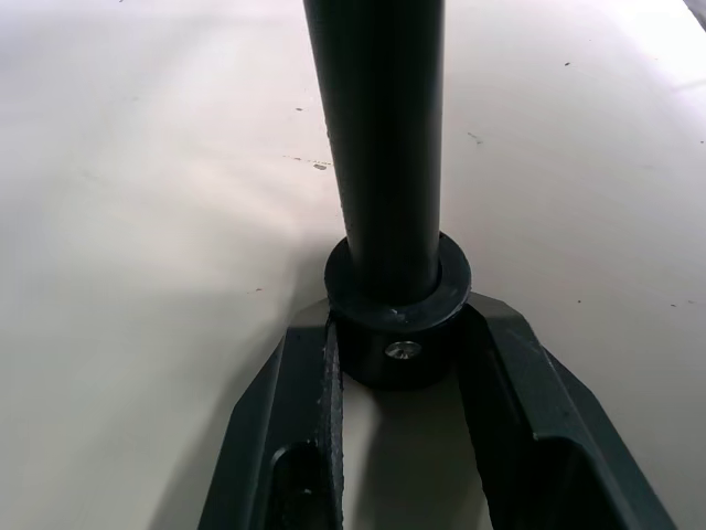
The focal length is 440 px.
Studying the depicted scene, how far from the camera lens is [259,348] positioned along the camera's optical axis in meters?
0.102

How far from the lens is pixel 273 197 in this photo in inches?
5.35

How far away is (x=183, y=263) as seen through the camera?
120 millimetres

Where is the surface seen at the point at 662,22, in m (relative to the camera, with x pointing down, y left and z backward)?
(-0.118, -0.152, -0.210)

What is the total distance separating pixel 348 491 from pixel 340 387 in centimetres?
2.0

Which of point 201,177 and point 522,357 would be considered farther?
point 201,177

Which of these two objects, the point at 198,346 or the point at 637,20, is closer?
the point at 198,346

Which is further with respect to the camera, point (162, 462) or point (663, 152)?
point (663, 152)

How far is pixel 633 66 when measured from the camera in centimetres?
18.6

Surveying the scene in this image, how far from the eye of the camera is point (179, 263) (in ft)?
0.393

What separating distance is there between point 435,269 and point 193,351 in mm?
61

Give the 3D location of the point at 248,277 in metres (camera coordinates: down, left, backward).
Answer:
(0.004, 0.027, -0.116)

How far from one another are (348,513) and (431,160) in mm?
65

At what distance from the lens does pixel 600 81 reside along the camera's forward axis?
0.179 meters

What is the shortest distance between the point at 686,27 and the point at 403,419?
9.42 inches

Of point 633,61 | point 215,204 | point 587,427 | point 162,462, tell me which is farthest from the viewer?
point 633,61

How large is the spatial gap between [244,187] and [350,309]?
78 millimetres

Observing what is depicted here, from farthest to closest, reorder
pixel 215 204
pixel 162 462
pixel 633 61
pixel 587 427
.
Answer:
pixel 633 61 > pixel 215 204 > pixel 162 462 > pixel 587 427

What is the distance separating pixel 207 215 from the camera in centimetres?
13.1

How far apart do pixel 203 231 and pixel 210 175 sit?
0.027 meters

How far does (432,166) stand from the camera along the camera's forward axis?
0.210 feet

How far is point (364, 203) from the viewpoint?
66 millimetres

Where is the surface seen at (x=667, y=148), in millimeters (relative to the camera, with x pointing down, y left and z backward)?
(-40, -110, -150)
